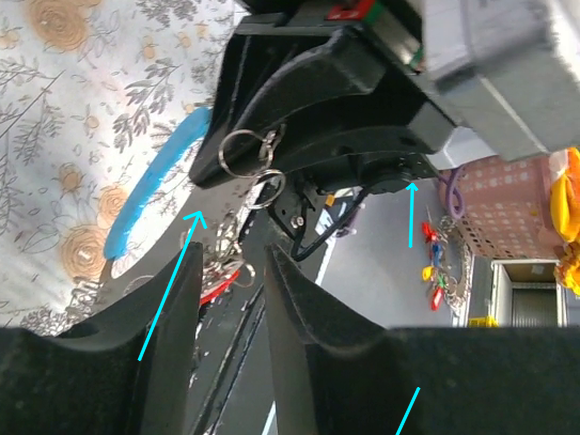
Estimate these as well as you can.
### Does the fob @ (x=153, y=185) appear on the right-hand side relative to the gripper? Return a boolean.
False

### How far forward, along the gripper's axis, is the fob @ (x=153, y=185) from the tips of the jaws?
10 centimetres more.

